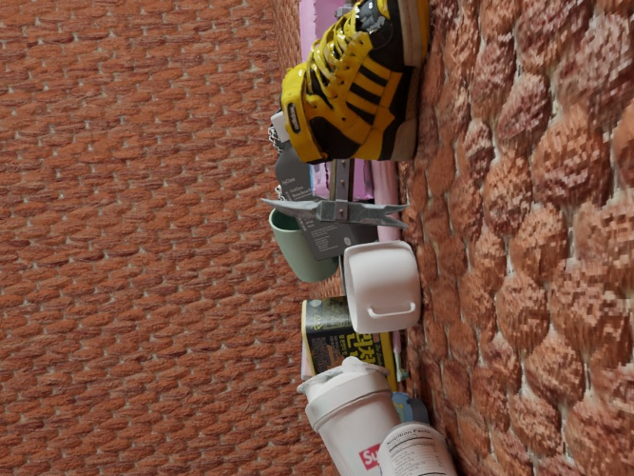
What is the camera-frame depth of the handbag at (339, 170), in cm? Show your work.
Edge pixels: (271, 116), (369, 203)
True span across the line of sight: about 16.1 cm
Span in pixels = sqrt((369 - 271)^2 + (203 - 116)^2) = 131 px
Focal length: about 870 px
Depth = focal length * true span / span in pixels = 870 * 16.1 / 131 = 106.9 cm
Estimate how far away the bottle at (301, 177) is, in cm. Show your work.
Edge pixels: (273, 115), (376, 240)
True span across the line of sight: about 18.7 cm
Span in pixels = sqrt((376 - 273)^2 + (240 - 115)^2) = 162 px
Depth = focal length * true span / span in pixels = 870 * 18.7 / 162 = 100.4 cm
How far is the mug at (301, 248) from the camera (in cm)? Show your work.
Edge pixels: (268, 214), (333, 275)
True span across the line of sight: about 12.3 cm
Span in pixels = sqrt((333 - 268)^2 + (275 - 214)^2) = 89 px
Depth = focal length * true span / span in pixels = 870 * 12.3 / 89 = 120.2 cm
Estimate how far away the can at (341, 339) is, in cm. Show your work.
Edge pixels: (302, 344), (392, 345)
True span across the line of sight: about 11.1 cm
Span in pixels = sqrt((392 - 302)^2 + (345 - 344)^2) = 90 px
Depth = focal length * true span / span in pixels = 870 * 11.1 / 90 = 107.3 cm
